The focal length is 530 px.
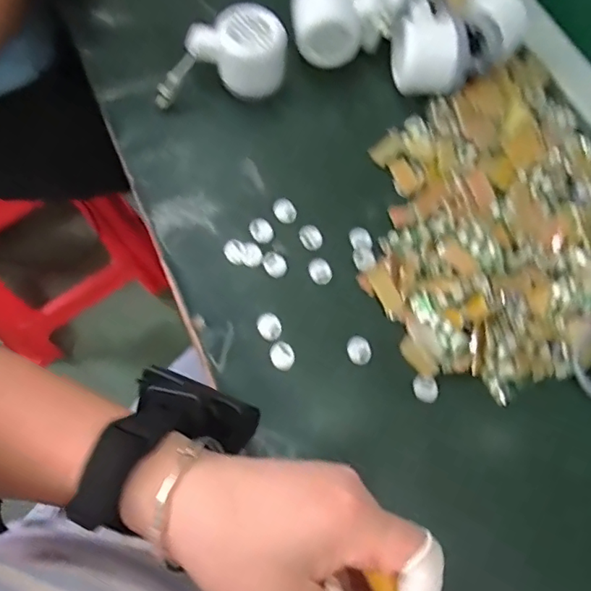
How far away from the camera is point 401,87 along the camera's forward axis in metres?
0.49

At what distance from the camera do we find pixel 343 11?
477mm

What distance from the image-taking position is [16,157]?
752mm

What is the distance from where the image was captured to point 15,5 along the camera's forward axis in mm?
523

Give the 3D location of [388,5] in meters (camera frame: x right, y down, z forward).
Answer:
(0.085, -0.264, 0.481)

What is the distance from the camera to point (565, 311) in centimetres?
40.4

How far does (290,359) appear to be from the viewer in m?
0.39

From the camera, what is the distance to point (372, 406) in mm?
378

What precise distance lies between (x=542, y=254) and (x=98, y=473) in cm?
36.3

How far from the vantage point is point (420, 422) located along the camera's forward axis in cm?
37.0

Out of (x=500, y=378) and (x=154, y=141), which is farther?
(x=154, y=141)

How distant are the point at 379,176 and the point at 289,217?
0.09m

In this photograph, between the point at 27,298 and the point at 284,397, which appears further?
the point at 27,298

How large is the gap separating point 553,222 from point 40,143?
2.234 feet

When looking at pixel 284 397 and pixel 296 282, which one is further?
pixel 296 282

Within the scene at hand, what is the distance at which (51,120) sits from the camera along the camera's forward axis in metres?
0.74

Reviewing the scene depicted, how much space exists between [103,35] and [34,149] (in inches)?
11.26

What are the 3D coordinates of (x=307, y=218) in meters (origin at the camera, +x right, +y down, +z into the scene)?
(0.010, -0.065, 0.444)

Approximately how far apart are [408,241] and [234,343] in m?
0.16

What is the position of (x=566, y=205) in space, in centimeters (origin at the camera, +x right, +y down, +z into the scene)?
(22.5, -7.5, 43.4)

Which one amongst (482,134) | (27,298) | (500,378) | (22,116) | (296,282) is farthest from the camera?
(27,298)

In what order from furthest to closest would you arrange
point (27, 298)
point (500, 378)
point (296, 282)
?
point (27, 298), point (296, 282), point (500, 378)

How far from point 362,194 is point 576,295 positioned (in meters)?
0.19
